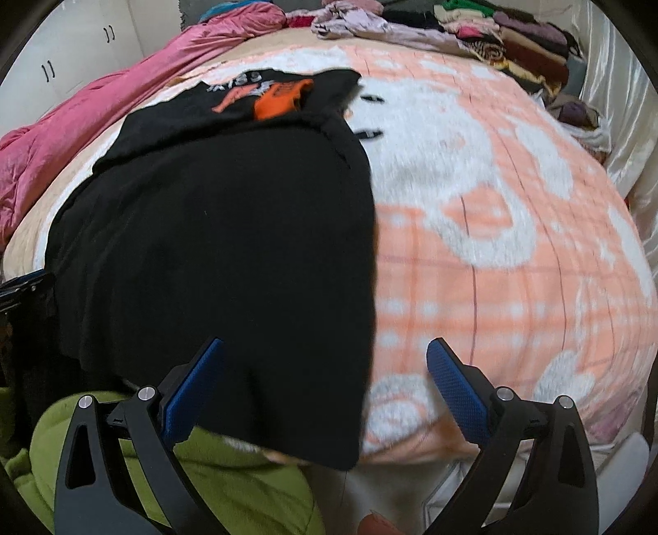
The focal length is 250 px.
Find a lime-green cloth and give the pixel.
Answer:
(205, 477)

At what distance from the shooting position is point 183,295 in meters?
0.143

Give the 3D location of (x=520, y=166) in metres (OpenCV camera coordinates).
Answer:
(0.202, -0.108, 0.189)

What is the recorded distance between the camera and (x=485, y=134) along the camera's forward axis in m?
0.213

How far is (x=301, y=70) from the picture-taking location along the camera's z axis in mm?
363

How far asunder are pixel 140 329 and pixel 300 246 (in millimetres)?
124

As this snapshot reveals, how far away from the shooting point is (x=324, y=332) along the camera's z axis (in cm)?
13.1

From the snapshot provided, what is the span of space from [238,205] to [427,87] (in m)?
0.349

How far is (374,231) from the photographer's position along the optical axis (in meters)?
0.163

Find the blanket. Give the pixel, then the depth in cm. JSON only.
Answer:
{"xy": [513, 263], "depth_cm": 14.1}

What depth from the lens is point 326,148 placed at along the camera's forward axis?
0.194 metres

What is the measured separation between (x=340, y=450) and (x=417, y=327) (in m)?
0.083

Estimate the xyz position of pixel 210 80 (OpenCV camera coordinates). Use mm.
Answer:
(-272, -444, 416)

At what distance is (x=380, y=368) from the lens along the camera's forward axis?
12.9 centimetres

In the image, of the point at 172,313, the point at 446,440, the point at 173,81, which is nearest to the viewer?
the point at 446,440

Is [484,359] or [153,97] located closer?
[484,359]

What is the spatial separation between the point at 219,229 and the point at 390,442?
0.571 ft

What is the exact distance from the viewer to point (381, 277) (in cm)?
14.9
